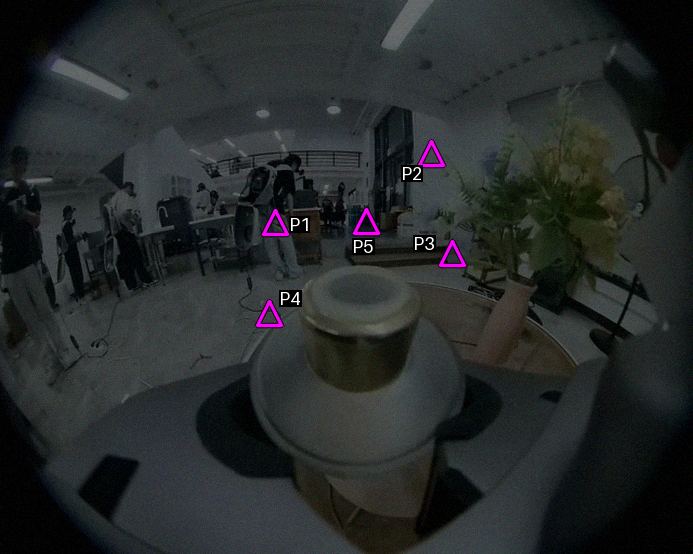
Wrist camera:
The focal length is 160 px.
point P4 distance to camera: 1.1 m
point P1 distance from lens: 1.6 m
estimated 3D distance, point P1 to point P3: 2.3 m
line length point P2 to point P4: 4.0 m
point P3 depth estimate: 2.1 m
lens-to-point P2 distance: 2.7 m
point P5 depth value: 6.5 m
